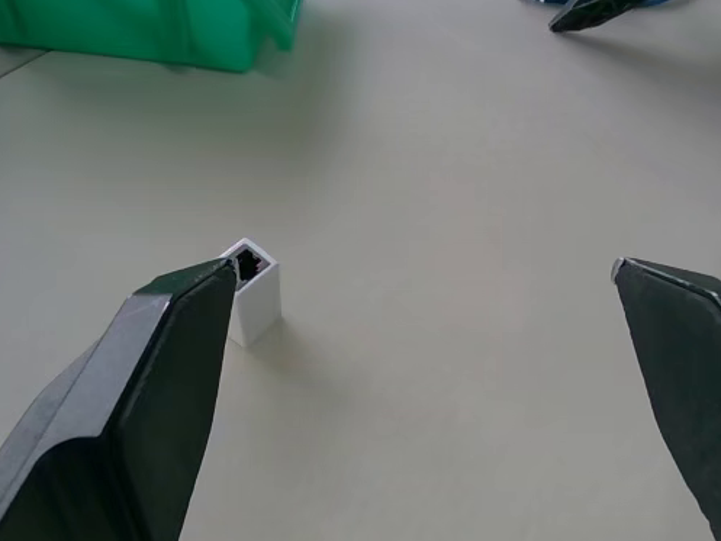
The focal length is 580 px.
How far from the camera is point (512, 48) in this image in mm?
343

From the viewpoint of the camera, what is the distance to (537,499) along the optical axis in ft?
0.628

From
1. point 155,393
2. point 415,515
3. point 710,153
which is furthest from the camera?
point 710,153

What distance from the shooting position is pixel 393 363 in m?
0.217

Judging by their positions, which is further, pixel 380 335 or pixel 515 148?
pixel 515 148

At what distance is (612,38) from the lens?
14.00 inches

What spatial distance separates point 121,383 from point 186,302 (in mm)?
17

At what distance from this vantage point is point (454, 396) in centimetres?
21.2

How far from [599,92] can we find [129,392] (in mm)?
331

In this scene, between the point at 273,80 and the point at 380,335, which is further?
the point at 273,80

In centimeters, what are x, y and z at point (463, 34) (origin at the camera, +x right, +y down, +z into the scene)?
(6.4, -14.7, 34.7)

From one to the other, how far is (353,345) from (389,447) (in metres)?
0.041

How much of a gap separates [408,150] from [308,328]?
113 millimetres

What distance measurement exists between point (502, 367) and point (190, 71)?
8.75 inches

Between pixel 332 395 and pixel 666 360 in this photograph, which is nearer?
pixel 666 360

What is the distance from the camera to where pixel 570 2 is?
1.136 ft

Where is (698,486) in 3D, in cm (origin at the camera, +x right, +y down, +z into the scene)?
(4.7, 3.0, 7.9)

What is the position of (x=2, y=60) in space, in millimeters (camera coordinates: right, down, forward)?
(-187, -110, 298)

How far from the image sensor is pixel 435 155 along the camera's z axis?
28.5 centimetres

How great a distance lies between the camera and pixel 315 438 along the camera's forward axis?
0.198 meters

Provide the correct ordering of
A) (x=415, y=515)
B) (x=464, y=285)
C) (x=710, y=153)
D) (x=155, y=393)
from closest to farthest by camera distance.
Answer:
(x=155, y=393)
(x=415, y=515)
(x=464, y=285)
(x=710, y=153)

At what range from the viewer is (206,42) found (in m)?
0.290

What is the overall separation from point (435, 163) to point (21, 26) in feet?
0.732
